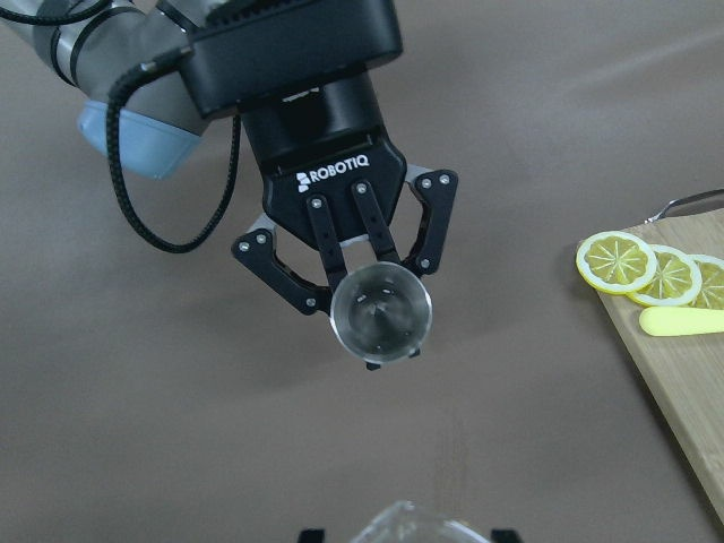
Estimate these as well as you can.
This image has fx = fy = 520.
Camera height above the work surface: 16 inches.
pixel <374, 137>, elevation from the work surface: 8 inches.
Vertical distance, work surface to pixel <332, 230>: 7 inches.
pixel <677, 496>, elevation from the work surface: 0 inches.
